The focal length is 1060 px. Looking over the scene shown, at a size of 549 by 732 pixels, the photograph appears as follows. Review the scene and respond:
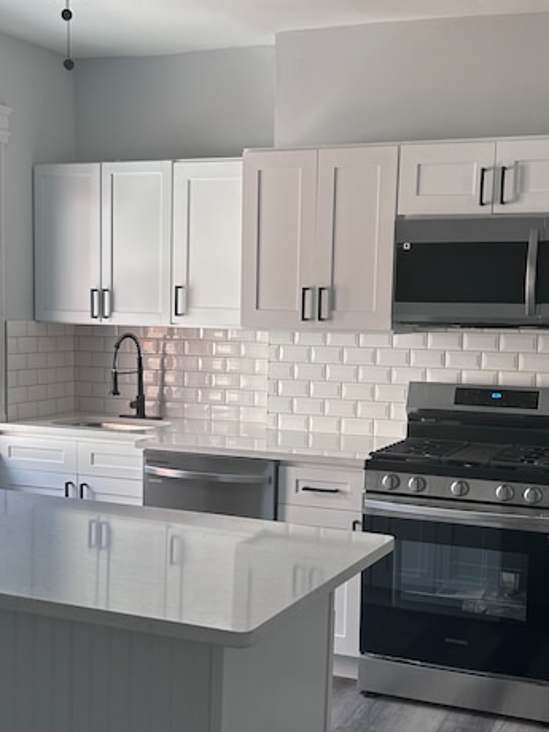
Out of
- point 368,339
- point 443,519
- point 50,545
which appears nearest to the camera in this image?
point 50,545

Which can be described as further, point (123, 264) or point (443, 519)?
point (123, 264)

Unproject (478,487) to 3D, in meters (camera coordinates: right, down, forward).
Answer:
(0.75, 0.45, 3.87)

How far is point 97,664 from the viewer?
2.30m

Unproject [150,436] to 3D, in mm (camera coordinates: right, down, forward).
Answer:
(-549, 315, 4699)

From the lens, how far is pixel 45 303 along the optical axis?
5.30 metres

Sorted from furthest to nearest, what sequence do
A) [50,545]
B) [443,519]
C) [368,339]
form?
[368,339], [443,519], [50,545]

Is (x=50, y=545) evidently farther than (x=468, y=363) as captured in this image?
No

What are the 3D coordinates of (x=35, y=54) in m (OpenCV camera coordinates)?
(-1.15, -1.50, 5.23)

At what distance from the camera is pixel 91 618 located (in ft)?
6.50

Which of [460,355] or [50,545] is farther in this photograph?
[460,355]

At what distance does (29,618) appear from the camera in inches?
93.4

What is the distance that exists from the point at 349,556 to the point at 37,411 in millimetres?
3230

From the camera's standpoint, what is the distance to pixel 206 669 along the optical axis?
217 cm

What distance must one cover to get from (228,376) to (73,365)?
0.92 meters

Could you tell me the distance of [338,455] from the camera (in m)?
4.22

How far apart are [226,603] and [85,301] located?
11.1 ft

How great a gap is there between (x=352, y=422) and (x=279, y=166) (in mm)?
1181

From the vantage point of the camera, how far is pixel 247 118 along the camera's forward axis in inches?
202

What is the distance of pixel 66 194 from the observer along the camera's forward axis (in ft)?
17.2

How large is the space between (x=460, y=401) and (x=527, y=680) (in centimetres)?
123

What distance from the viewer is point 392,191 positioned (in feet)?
14.3

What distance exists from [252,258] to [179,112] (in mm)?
1076
